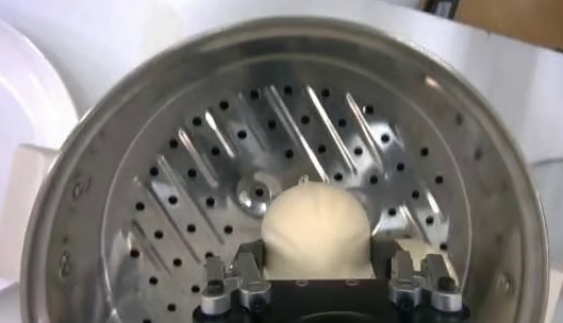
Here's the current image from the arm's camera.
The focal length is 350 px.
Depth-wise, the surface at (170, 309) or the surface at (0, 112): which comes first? surface at (170, 309)
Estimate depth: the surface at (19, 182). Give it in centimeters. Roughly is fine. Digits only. 21
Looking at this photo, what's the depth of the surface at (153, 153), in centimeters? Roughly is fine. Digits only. 26
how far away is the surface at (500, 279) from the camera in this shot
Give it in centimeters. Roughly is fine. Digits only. 23
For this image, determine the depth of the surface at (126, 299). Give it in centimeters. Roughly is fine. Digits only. 27
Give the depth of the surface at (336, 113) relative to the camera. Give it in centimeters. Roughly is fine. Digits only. 26
